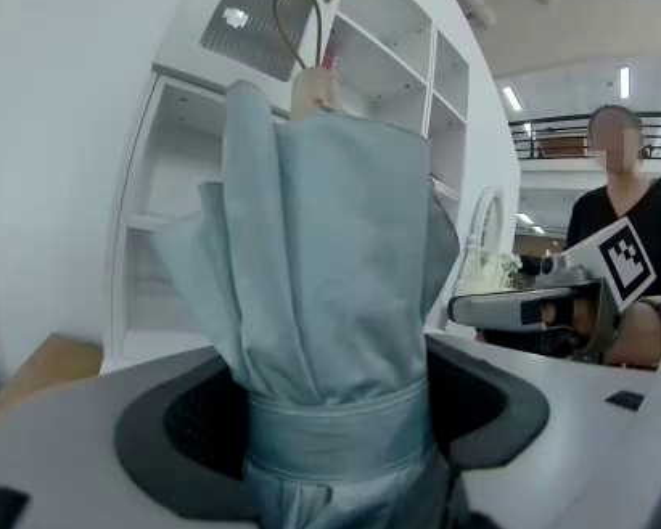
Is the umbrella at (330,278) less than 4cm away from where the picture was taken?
No.
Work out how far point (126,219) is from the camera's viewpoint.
30.9cm.
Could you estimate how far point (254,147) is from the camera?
7.2cm.
